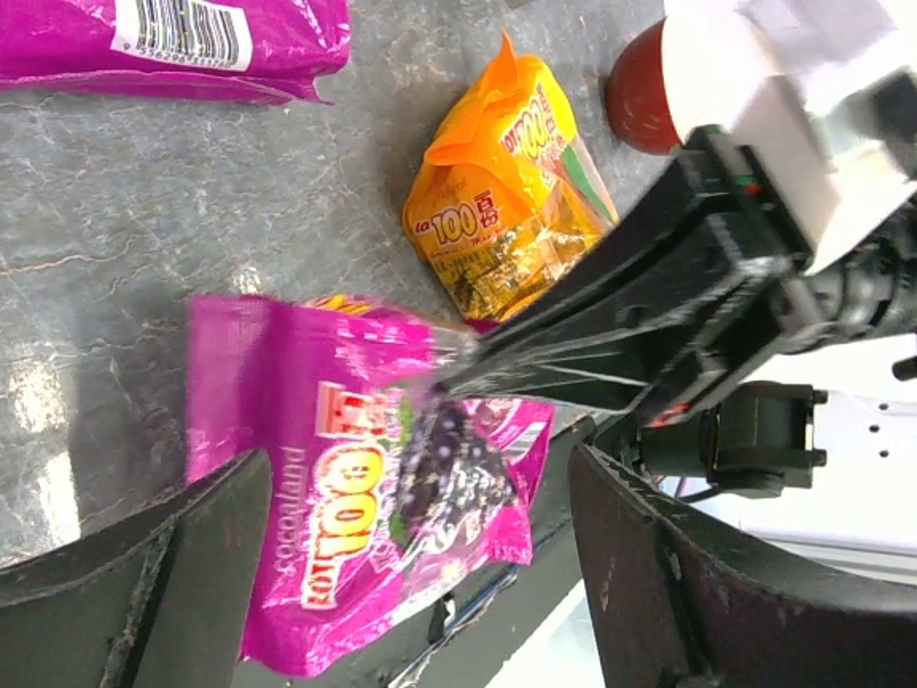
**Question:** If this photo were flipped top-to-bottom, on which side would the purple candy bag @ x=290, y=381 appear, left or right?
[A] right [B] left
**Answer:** B

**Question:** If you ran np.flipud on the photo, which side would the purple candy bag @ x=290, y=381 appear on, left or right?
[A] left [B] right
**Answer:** A

